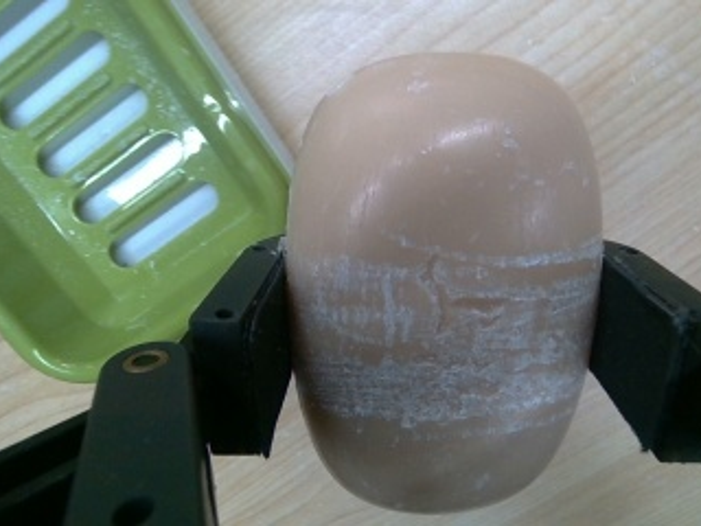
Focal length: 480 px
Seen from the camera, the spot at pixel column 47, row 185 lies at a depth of 16.0 cm.
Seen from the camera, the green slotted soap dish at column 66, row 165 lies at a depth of 15.9 cm.
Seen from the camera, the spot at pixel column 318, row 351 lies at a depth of 8.0 cm.
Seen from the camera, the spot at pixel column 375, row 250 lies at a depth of 7.1 cm.
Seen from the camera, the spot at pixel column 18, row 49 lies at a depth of 15.2 cm.
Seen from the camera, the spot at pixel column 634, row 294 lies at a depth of 7.4 cm.
